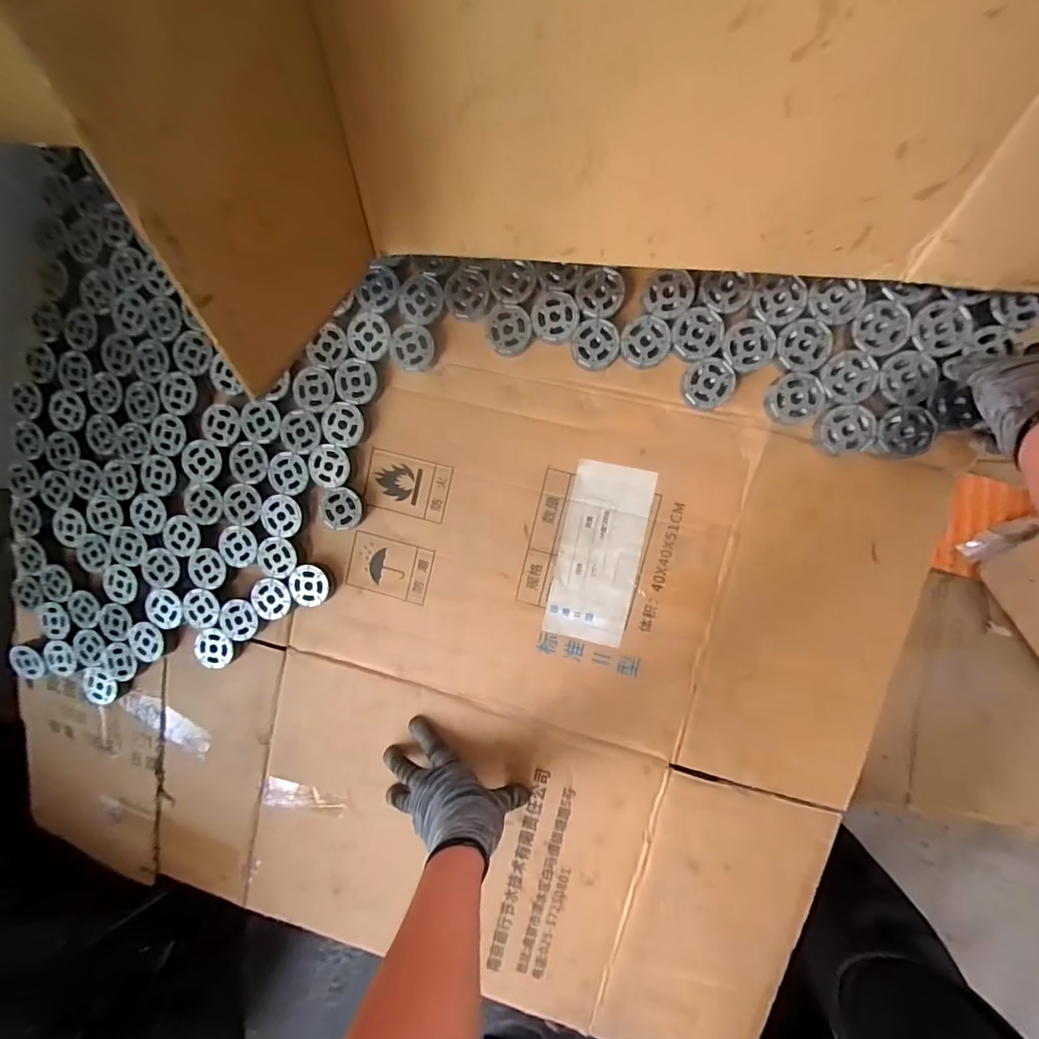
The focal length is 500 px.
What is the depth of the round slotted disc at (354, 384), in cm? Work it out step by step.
Edges: (356, 358), (356, 405)
Real size ~ 5.6 cm
Size in pixels = 405 - 358 = 47 px
Depth = focal length * real size / size in pixels = 500 * 5.6 / 47 = 59.6 cm
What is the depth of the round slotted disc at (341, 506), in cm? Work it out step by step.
Edges: (318, 509), (363, 509)
Real size ~ 5.4 cm
Size in pixels = 363 - 318 = 45 px
Depth = focal length * real size / size in pixels = 500 * 5.4 / 45 = 60.0 cm
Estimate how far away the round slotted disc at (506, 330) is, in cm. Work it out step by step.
Edges: (509, 305), (509, 357)
Real size ~ 5.7 cm
Size in pixels = 357 - 305 = 52 px
Depth = focal length * real size / size in pixels = 500 * 5.7 / 52 = 54.8 cm
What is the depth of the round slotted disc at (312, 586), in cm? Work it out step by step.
Edges: (287, 585), (332, 585)
Real size ~ 5.5 cm
Size in pixels = 332 - 287 = 45 px
Depth = focal length * real size / size in pixels = 500 * 5.5 / 45 = 61.1 cm
